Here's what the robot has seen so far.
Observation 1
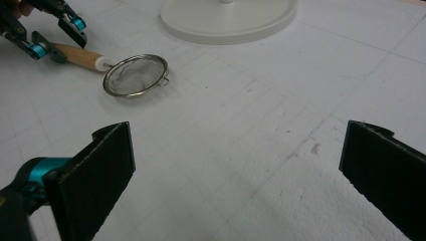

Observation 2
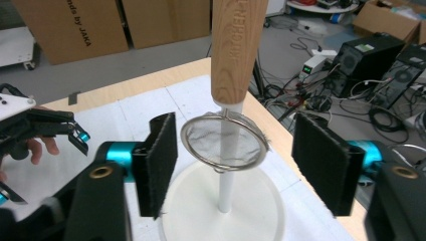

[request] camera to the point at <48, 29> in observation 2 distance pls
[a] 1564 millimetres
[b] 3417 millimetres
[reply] a
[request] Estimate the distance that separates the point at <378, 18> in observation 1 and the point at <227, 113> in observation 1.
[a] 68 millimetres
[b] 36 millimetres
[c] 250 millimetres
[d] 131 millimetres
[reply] c
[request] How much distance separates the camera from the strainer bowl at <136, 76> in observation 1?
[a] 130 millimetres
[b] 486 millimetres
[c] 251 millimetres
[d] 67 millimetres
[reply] c
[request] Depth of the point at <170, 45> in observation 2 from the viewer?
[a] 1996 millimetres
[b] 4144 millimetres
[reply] a
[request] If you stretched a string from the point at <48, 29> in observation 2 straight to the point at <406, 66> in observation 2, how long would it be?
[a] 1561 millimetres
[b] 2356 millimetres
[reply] b
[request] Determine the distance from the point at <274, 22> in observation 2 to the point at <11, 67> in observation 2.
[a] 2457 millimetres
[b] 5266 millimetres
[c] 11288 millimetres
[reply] a
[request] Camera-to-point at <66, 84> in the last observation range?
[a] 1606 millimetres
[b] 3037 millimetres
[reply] a
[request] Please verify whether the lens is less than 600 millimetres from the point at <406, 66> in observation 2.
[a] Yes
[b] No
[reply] b
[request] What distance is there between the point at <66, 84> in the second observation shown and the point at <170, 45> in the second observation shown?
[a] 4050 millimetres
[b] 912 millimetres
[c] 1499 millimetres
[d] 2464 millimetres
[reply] b
